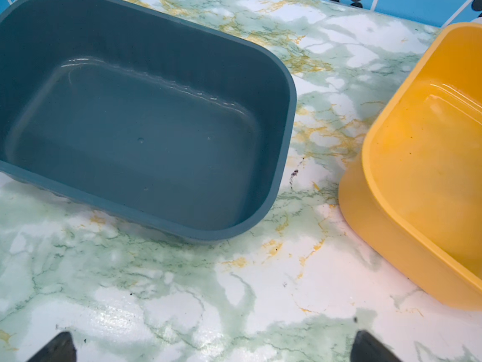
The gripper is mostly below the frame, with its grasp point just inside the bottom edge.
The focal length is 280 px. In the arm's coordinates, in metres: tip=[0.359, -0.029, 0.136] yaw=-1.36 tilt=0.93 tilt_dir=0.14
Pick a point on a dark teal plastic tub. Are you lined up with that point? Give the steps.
Dark teal plastic tub: at (116, 104)
Spot straight below the gripper: (191, 341)
Gap right in the image ≈ -0.079 m
Gap up in the image ≈ 0.196 m
Image right, in the arm's axes = (cos(yaw), sin(yaw)) = (cos(-1.36), sin(-1.36)) = (0.209, -0.978)
Image up, in the arm's axes = (-sin(yaw), cos(yaw)) = (0.978, 0.209)
Move = gap right · image right + gap up · image up = -0.079 · (0.209, -0.978) + 0.196 · (0.978, 0.209) = (0.175, 0.118) m
Target = tip + move = (0.359, -0.029) + (0.175, 0.118) = (0.534, 0.089) m
Distance to move = √(0.175² + 0.118²) = 0.211 m
Lined up (within 0.02 m)? 0.211 ≥ 0.02, so no
